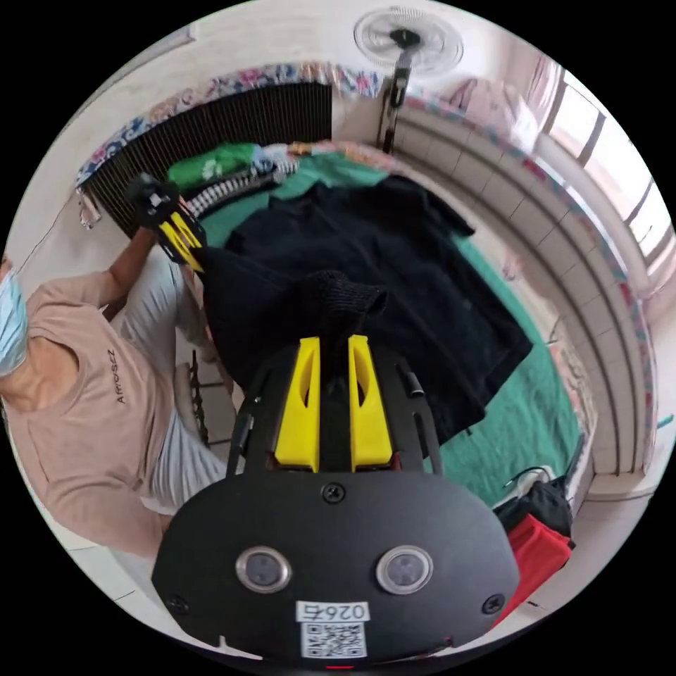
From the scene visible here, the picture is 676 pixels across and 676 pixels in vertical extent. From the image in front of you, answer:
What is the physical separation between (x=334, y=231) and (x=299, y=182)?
39.6cm

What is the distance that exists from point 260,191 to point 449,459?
104.7 centimetres

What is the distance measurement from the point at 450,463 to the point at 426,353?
0.24m

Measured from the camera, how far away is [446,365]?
384 millimetres

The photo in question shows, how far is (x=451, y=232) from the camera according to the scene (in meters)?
0.53

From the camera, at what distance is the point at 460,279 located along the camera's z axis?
0.46 metres

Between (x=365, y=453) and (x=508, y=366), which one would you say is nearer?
(x=365, y=453)

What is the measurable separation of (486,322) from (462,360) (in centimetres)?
15.0

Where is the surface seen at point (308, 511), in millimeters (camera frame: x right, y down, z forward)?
(-7, 43, 40)

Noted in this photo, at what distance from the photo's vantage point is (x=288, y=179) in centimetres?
64.8

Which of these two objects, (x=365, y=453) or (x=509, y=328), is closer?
(x=365, y=453)

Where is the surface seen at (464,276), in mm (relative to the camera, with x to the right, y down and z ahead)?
(347, -185, 456)

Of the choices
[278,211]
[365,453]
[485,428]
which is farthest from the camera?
[278,211]

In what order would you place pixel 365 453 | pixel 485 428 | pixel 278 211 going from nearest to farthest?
pixel 365 453 < pixel 485 428 < pixel 278 211

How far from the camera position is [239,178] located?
538 mm

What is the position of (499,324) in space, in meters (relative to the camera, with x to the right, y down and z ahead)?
(0.426, -0.053, 0.414)

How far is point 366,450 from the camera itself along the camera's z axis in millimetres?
61

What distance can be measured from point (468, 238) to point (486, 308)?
0.29m

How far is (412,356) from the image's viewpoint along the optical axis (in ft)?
1.29

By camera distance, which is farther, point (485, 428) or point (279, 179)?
point (279, 179)

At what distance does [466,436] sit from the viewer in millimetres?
350

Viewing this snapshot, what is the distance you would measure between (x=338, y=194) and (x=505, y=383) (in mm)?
750

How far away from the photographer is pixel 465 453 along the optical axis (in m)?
0.34
